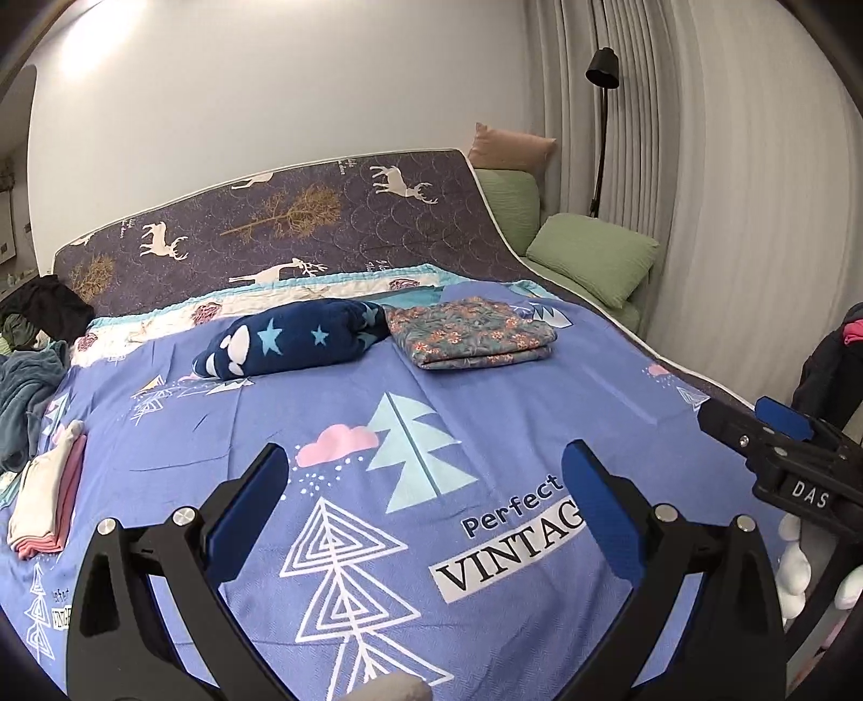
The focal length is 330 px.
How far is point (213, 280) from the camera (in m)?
0.855
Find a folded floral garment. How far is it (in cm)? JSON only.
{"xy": [472, 335], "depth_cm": 47.1}
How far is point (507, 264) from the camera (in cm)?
110.5
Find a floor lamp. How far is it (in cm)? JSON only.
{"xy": [602, 124], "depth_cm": 98.4}
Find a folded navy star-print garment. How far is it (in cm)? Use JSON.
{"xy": [302, 345], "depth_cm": 44.3}
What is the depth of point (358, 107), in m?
1.079
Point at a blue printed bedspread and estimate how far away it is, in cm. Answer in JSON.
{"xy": [486, 432], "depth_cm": 33.1}
